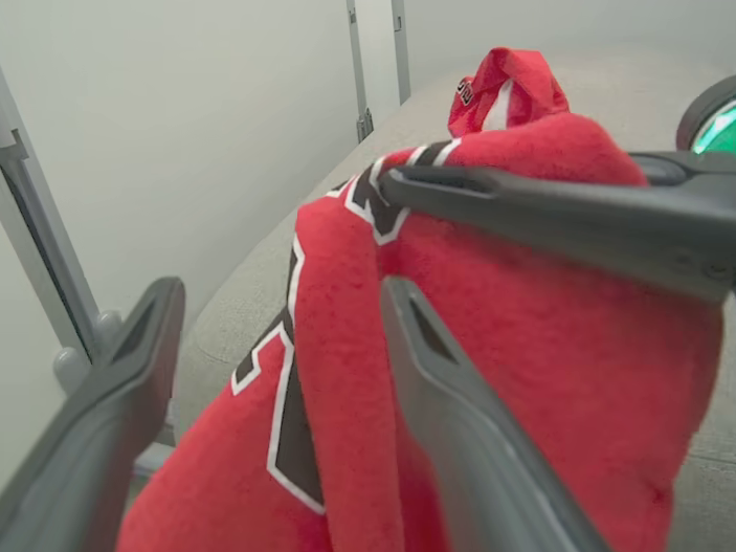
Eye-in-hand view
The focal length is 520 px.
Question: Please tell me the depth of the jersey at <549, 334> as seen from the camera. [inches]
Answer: 5.8 inches.

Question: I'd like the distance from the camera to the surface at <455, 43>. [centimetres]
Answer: 125.2 centimetres.

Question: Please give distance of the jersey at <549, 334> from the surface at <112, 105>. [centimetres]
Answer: 67.0 centimetres.

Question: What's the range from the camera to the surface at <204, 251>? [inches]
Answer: 33.8 inches.

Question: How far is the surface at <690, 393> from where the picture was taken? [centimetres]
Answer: 14.6 centimetres.

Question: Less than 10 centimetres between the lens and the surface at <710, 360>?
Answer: No.

